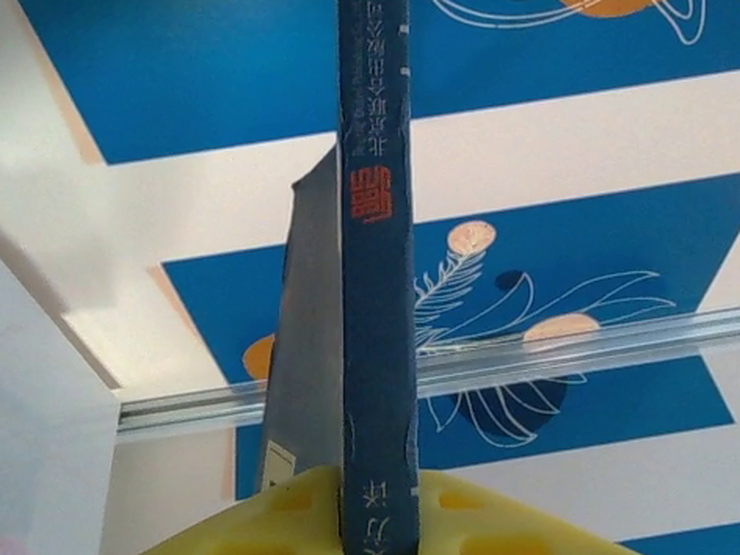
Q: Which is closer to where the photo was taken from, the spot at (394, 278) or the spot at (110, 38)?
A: spot at (394, 278)
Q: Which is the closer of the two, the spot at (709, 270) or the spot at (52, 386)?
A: spot at (52, 386)
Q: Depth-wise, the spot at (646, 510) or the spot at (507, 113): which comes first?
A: spot at (507, 113)
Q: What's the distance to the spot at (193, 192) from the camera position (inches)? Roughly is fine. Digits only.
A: 21
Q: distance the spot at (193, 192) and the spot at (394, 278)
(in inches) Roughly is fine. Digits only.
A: 20
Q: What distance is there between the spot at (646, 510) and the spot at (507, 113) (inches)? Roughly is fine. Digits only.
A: 19
